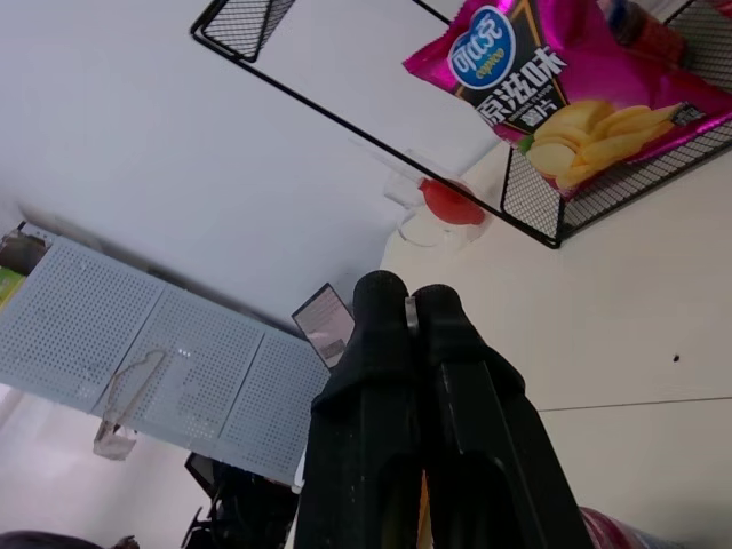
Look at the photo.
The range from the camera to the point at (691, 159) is 30 cm.
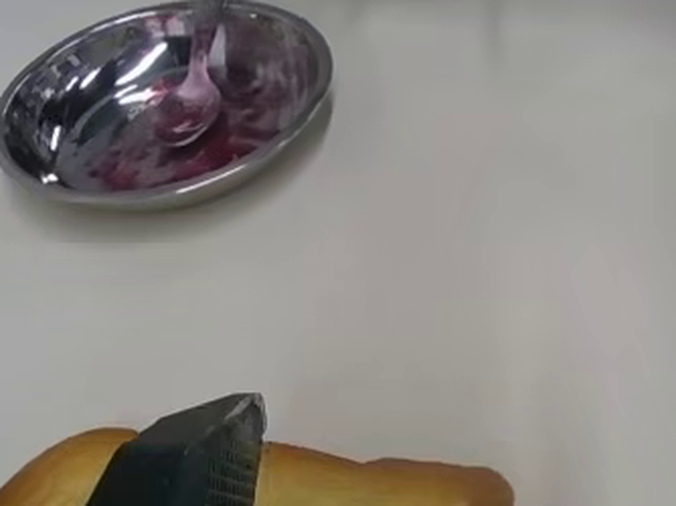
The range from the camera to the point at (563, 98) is 34 cm.
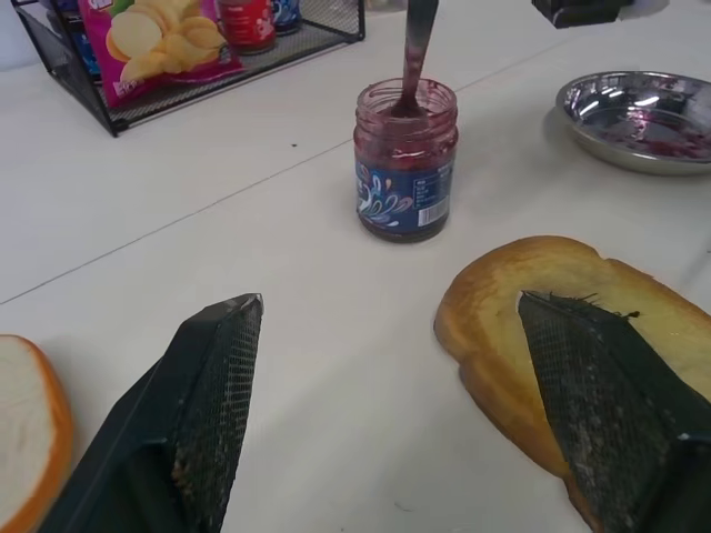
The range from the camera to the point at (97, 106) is 37 cm.
